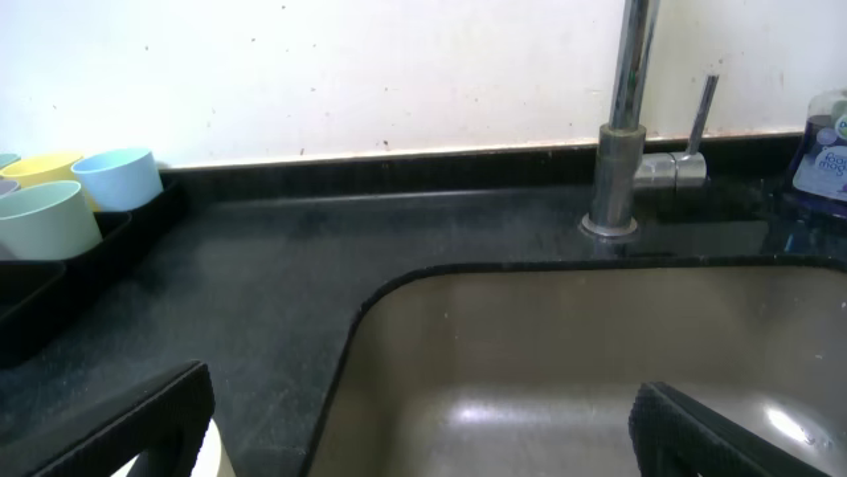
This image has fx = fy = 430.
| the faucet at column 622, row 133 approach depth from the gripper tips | 0.284 m |
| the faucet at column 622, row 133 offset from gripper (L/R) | 0.142 m to the right |
